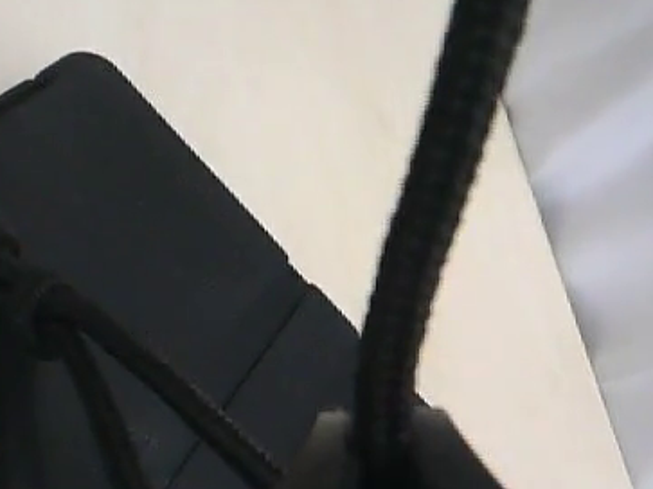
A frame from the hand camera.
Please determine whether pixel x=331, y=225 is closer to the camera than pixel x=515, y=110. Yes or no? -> Yes.
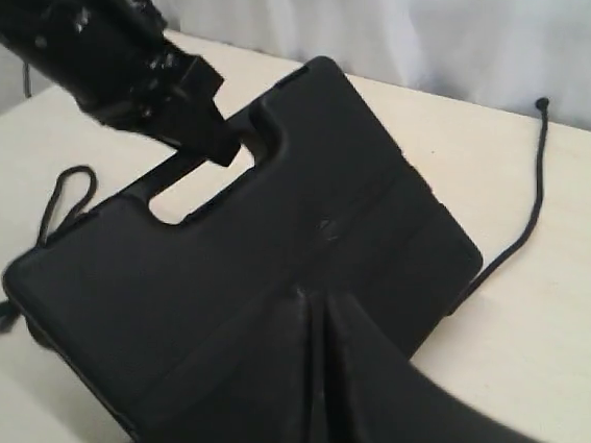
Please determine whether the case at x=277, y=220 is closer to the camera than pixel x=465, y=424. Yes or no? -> No.
